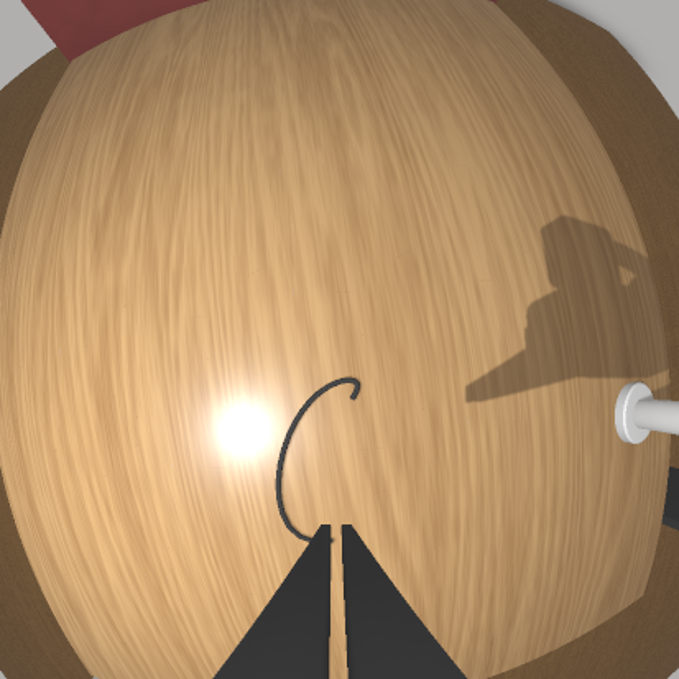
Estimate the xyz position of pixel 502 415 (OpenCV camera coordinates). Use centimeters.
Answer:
(18.5, 8.1, 32.6)

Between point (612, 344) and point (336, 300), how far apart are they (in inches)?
15.36

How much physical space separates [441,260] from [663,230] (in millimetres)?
2413

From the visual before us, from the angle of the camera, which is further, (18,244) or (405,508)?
(18,244)

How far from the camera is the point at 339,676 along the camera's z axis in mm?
268

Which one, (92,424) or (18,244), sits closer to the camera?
(92,424)

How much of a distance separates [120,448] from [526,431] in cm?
48.9

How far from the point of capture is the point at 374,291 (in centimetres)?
34.2

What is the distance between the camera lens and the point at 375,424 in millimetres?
322

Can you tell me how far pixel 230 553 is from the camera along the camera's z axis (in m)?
0.297

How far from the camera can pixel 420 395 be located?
1.074 feet

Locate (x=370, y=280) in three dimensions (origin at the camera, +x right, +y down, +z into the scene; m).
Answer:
(0.033, -0.064, 0.343)

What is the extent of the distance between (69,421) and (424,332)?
0.462m

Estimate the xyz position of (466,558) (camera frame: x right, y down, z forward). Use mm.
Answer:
(154, 256, 301)

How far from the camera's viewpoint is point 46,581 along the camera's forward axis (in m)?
0.269

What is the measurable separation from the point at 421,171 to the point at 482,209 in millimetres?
89

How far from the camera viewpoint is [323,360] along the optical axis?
1.083 ft

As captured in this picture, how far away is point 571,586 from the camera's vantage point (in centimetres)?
29.1

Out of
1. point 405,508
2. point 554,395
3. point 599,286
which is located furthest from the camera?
point 599,286

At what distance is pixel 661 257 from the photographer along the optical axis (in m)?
1.295

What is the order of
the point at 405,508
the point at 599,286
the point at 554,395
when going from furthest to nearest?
the point at 599,286 → the point at 554,395 → the point at 405,508

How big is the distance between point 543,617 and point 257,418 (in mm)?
519

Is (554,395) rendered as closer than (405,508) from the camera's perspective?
No
